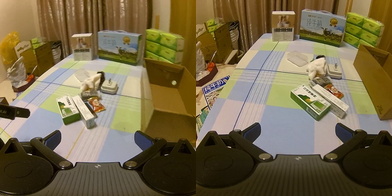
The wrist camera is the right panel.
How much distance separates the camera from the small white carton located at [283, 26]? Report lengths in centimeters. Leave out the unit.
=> 57.6
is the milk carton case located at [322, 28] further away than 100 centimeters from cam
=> no
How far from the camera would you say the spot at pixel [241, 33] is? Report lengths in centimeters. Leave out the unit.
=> 137.3
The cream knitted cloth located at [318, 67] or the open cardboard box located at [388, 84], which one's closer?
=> open cardboard box
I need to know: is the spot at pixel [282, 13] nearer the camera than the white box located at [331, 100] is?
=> no
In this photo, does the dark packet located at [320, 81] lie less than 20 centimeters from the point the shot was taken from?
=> no
